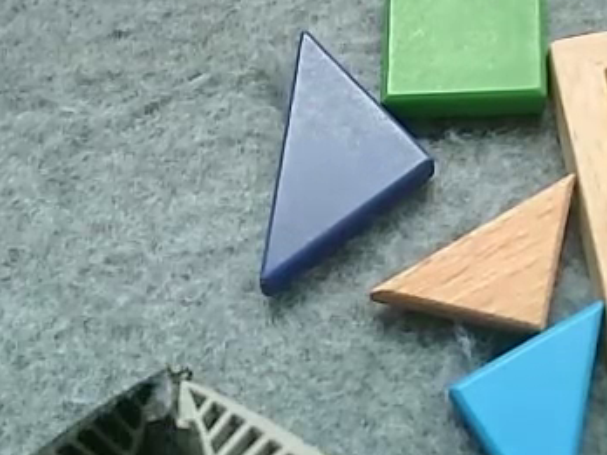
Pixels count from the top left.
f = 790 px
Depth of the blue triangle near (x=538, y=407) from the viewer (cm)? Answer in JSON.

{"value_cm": 15.0}

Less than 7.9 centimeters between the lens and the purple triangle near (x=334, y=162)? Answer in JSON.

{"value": false}

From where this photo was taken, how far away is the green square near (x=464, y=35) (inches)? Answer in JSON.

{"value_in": 7.2}

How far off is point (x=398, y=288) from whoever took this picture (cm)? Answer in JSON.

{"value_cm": 16.2}

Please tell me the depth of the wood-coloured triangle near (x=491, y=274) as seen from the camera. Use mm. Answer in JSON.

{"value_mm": 161}

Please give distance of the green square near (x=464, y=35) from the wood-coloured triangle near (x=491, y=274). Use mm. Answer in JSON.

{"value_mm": 56}

